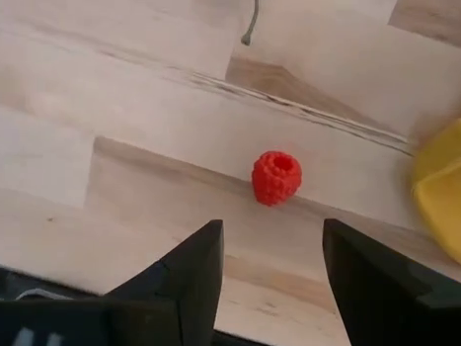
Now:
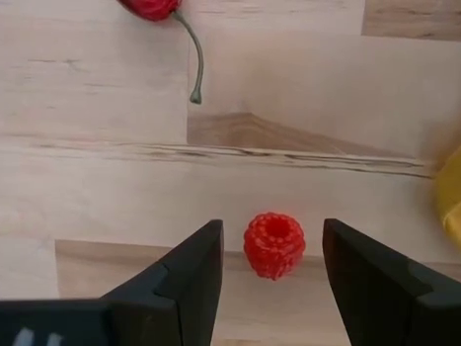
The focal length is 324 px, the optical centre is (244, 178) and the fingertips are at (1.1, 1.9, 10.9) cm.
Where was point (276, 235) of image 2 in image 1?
[281, 167]
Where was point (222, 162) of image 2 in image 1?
[249, 102]
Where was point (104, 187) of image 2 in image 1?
[148, 100]
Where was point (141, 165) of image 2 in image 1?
[182, 89]
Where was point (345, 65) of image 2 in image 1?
[368, 46]
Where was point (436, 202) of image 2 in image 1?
[411, 176]
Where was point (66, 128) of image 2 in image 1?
[129, 42]
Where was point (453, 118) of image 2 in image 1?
[442, 110]
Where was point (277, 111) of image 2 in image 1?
[305, 70]
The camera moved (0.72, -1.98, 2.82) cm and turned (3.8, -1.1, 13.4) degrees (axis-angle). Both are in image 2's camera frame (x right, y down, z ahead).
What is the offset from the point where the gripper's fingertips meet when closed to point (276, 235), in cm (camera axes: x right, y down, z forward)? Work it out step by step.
In image 1: (281, 167)
Lens distortion: small
Corrected for the turn = (281, 167) rotated by (-3.8, 1.1, -13.4) degrees = (286, 179)
Parallax in y = 179 − 235 = -56 px
Pixels from centre = 179 − 178 = 1 px
Depth = (focal length × move down − pixels from centre × move ahead) / parallax = (324 × (-1.98) − 1 × 2.82) / (-56) = (-641.52 − 2.82) / (-56) = -644.34 / (-56) = 11.5 cm
Right of the camera = (x − centre x) × depth / focal length = (276 − 244) × 11.5 / 324 = 1.1 cm
Down from the camera = (y − centre y) × depth / focal length = (235 − 178) × 11.5 / 324 = 2.0 cm
From the fingertips = (right, down, depth) − fingertips = (1.1, 2.0, 11.5) − (1.1, 1.9, 10.9) = (0.0, 0.1, 0.6) cm
Would closing now pinch that exact spot? yes
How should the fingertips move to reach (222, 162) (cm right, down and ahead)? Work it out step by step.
In image 1: (249, 102)
Lens distortion: small
Corrected for the turn = (249, 102) rotated by (-3.8, 1.1, -13.4) degrees = (240, 124)
Parallax in y = 124 − 162 = -38 px
Pixels from centre = 124 − 178 = -54 px
Depth = (focal length × move down − pixels from centre × move ahead) / parallax = (324 × (-1.98) − (-54) × 2.82) / (-38) = (-641.52 − (-152.28)) / (-38) = -489.24 / (-38) = 12.9 cm
Right of the camera = (x − centre x) × depth / focal length = (222 − 244) × 12.9 / 324 = -0.9 cm
Down from the camera = (y − centre y) × depth / focal length = (162 − 178) × 12.9 / 324 = -0.6 cm
From the fingertips = (right, down, depth) − fingertips = (-0.9, -0.6, 12.9) − (1.1, 1.9, 10.9) = (-2.0, -2.5, 2.0) cm
Would closing now pinch that exact spot? no
